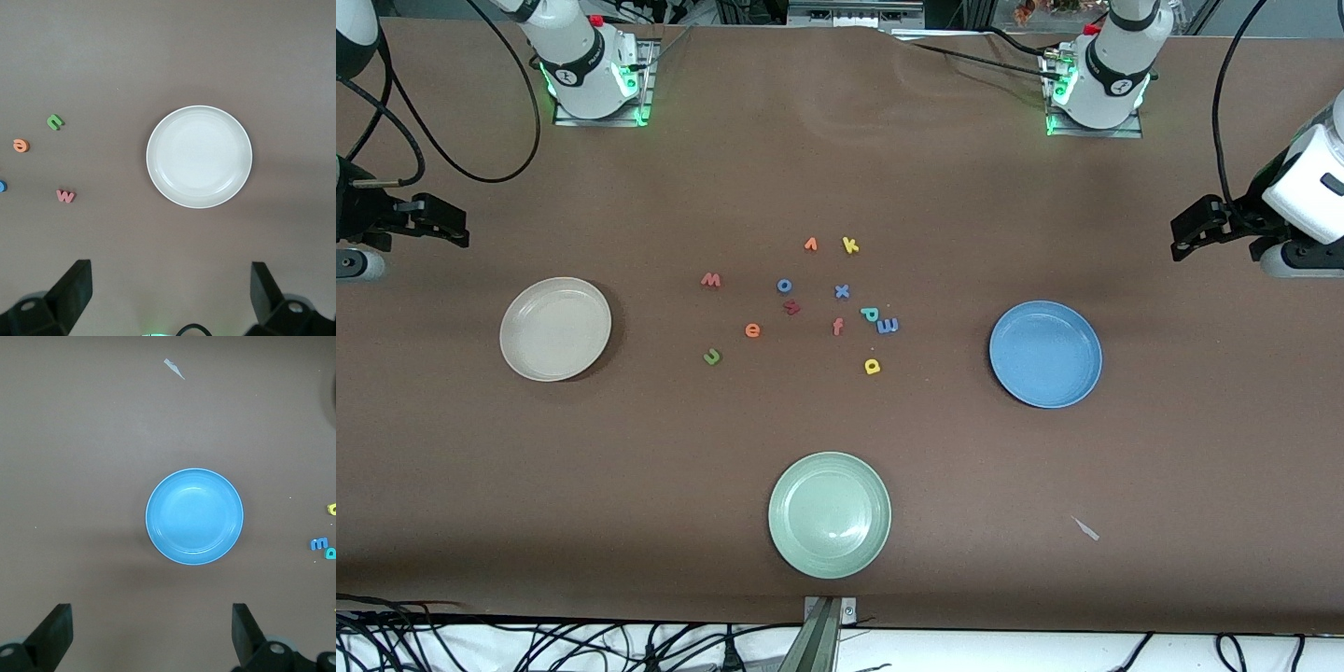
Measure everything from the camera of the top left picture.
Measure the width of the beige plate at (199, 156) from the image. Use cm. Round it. 20 centimeters.
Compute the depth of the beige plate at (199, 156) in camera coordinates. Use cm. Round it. 53 centimeters.
